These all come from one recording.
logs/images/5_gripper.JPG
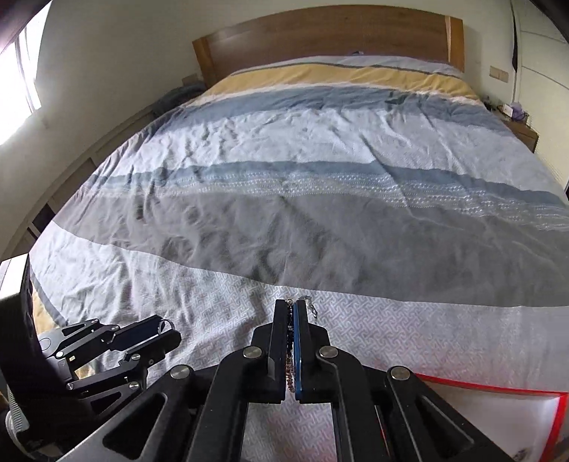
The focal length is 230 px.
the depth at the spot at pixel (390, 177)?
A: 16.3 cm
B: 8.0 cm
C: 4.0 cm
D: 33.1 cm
D
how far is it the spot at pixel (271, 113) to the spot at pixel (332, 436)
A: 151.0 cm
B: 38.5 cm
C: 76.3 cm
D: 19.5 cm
C
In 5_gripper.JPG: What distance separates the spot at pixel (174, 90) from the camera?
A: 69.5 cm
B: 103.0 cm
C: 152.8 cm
C
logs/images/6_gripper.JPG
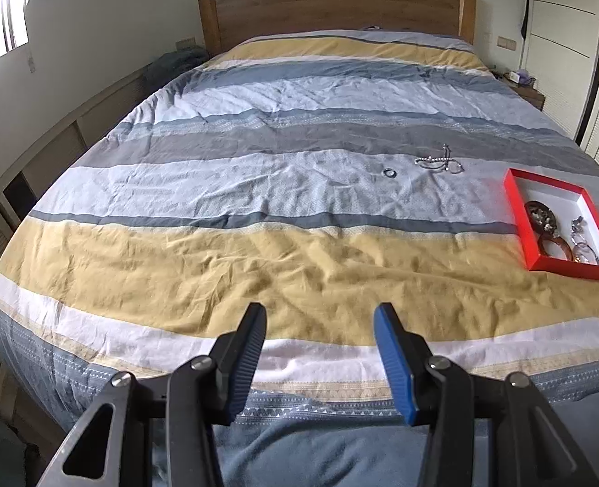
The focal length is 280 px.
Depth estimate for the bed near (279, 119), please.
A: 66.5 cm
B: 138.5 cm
A
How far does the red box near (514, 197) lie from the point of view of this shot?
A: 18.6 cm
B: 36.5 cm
B
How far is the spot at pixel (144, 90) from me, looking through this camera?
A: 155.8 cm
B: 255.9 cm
A
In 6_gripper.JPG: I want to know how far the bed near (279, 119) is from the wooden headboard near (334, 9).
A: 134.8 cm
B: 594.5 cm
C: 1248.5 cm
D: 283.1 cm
A
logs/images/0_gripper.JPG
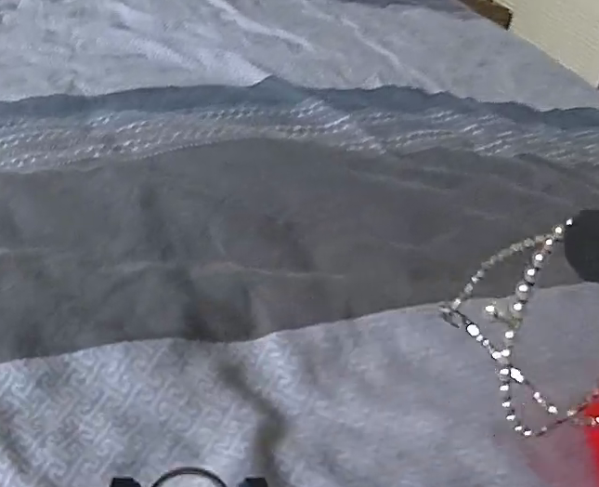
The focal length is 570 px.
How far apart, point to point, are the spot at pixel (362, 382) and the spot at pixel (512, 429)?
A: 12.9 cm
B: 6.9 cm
B
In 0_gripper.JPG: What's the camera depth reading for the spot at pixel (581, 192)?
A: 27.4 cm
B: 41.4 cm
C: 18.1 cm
B
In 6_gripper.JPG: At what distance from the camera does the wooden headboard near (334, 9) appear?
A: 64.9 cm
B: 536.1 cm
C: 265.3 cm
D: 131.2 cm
D
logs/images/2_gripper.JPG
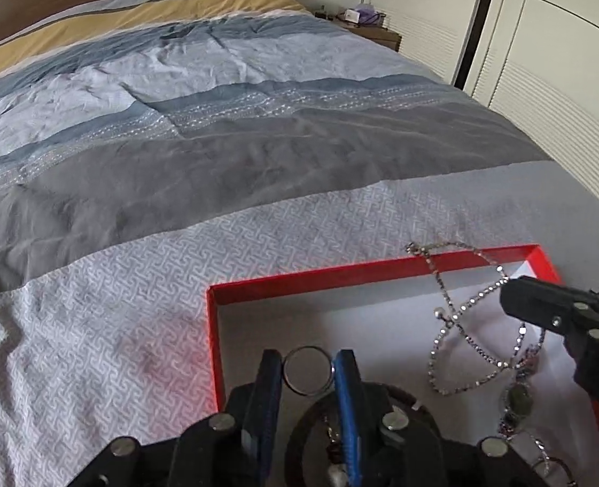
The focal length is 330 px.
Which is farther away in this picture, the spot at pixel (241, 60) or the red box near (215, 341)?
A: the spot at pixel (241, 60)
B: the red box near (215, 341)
A
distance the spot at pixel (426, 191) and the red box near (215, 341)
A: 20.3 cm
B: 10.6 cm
A
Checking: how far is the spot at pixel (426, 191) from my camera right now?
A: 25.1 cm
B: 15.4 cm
A
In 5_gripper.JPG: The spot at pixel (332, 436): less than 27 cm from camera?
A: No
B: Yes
B
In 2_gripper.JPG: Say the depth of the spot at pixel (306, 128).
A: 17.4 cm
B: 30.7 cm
B
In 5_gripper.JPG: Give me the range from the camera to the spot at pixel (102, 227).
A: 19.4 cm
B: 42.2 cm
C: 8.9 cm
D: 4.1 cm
B
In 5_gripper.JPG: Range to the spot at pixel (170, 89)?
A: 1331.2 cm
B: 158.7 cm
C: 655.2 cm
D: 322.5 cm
B
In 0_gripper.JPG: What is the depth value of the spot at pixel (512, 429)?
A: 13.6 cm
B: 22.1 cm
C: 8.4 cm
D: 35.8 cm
B
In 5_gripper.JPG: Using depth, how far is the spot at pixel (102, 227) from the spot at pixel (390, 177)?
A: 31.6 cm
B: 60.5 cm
B
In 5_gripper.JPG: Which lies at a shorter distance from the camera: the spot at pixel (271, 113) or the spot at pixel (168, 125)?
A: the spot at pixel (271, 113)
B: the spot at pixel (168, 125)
A
